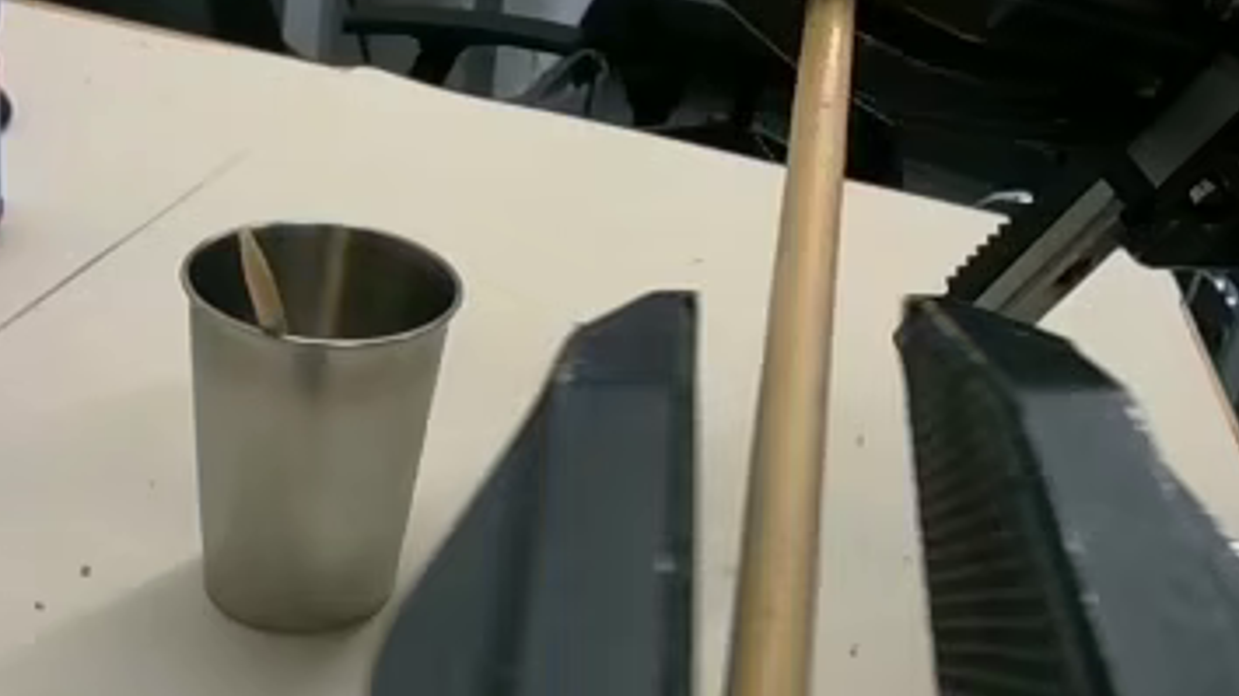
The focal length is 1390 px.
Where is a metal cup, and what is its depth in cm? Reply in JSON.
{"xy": [313, 424], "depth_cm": 31.2}
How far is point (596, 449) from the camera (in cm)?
7.6
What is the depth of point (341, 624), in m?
0.34
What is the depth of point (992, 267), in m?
0.21
